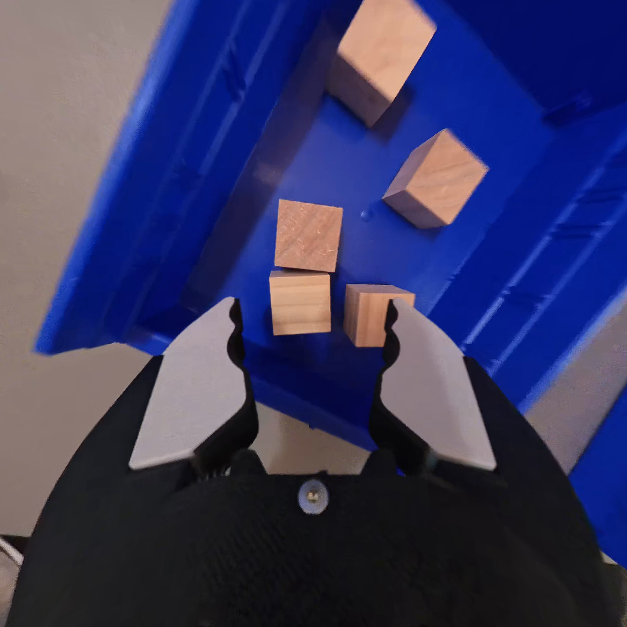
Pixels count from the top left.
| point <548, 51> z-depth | 16 centimeters |
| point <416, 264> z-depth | 21 centimeters |
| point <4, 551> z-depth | 29 centimeters |
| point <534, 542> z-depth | 5 centimeters |
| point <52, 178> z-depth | 17 centimeters |
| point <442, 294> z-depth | 22 centimeters |
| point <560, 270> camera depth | 15 centimeters |
